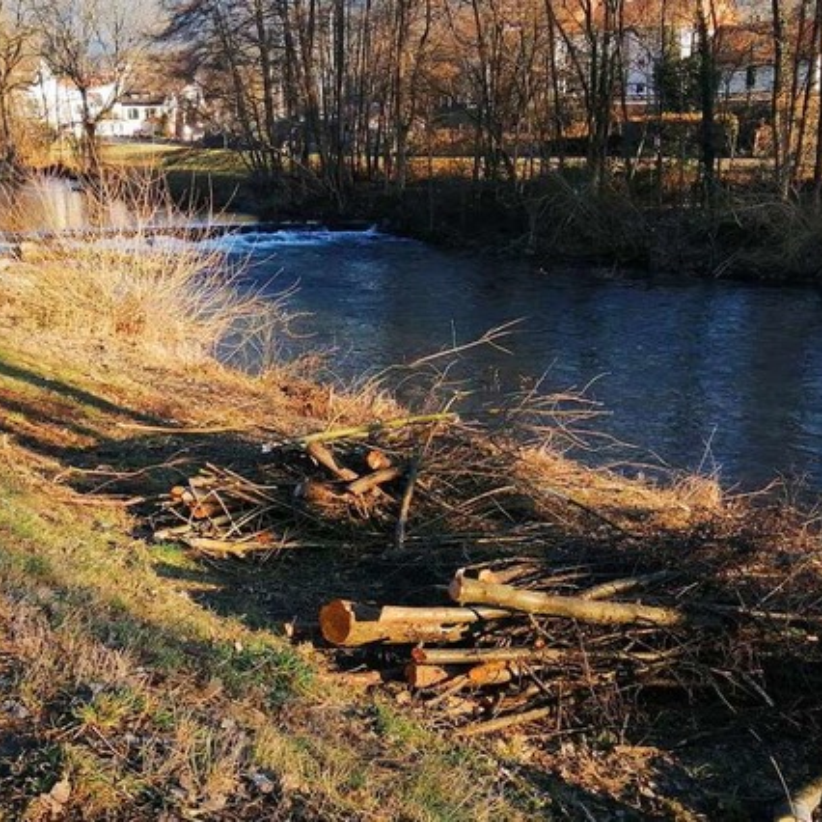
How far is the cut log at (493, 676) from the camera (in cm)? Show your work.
Edges: (466, 676), (515, 670)
True size: about 27.3 cm
Apparent size = sqrt((515 - 466)^2 + (676 - 670)^2) = 49 px
Focal length: about 1050 px
Depth = focal length * true size / apparent size = 1050 * 27.3 / 49 = 585.0 cm
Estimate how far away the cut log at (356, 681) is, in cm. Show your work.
Edges: (332, 681), (382, 679)
True size: about 27.4 cm
Apparent size = sqrt((382 - 332)^2 + (681 - 679)^2) = 50 px
Depth = focal length * true size / apparent size = 1050 * 27.4 / 50 = 575.4 cm
